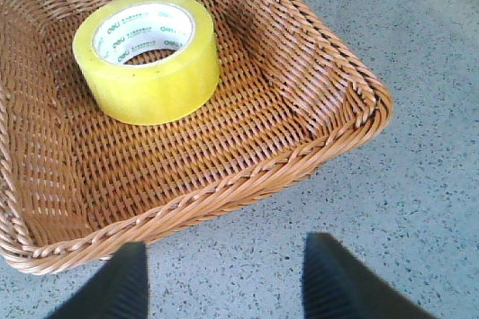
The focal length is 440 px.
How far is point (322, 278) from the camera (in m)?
0.101
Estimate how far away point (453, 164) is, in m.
0.313
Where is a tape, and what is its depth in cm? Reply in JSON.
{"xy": [160, 92], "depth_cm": 32.1}
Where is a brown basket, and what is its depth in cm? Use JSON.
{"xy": [85, 182], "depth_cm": 32.3}
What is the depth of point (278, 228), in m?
0.297
